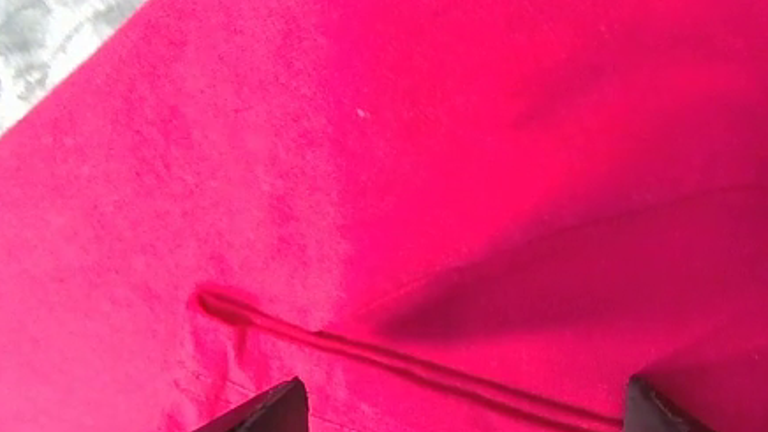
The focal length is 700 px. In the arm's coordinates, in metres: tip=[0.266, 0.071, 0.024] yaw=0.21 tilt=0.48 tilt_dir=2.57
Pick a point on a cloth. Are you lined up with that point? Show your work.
Cloth: pixel (421, 157)
Where the gripper would land: (482, 370)
Offset right in the image ~ -0.013 m
Offset up in the image ~ 0.048 m
Image right, in the arm's axes = (cos(yaw), sin(yaw)) = (cos(0.21), sin(0.21)) = (0.978, 0.208)
Image up, in the arm's axes = (-sin(yaw), cos(yaw)) = (-0.208, 0.978)
Move = offset right * image right + offset up * image up = -0.013 * (0.978, 0.208) + 0.048 * (-0.208, 0.978) = (-0.023, 0.044) m
Goal = tip + move = (0.266, 0.071) + (-0.023, 0.044) = (0.243, 0.115) m
Length of the move = sqrt((-0.023)**2 + 0.044**2) = 0.050 m
Lined up (within 0.02 m)? 0.050 >= 0.02, so no
